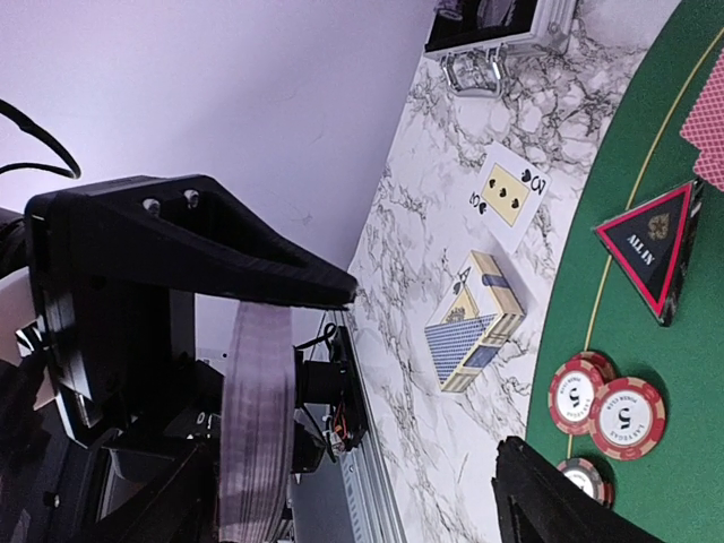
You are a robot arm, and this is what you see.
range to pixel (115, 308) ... 11.3 centimetres
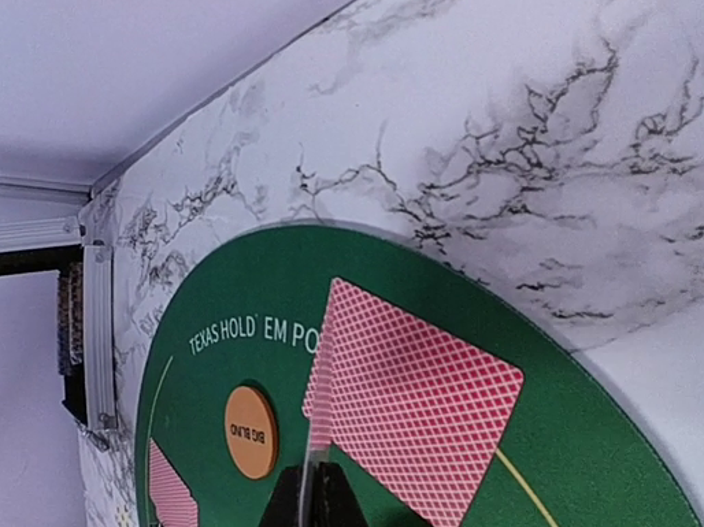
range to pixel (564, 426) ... 11.4 centimetres
